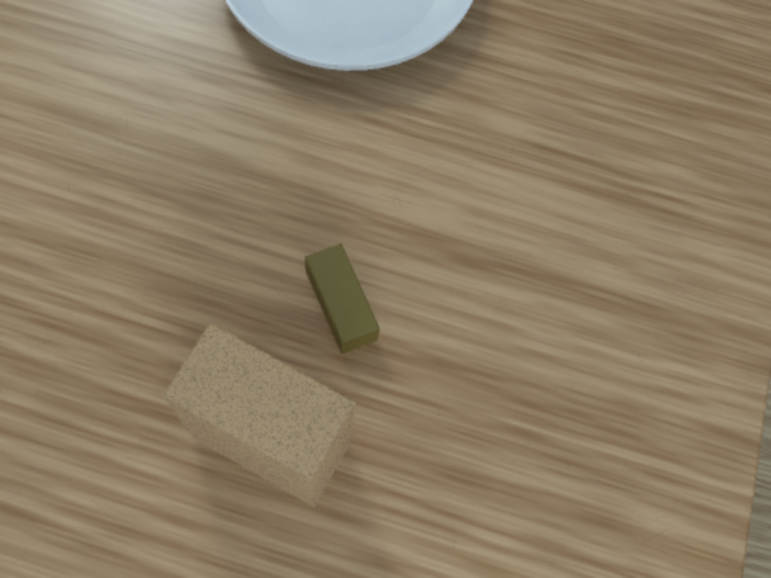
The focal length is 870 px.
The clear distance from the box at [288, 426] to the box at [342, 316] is 3.8 cm.
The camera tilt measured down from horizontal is 69°.
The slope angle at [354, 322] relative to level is 0°.
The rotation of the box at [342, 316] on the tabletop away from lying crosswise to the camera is 66°.
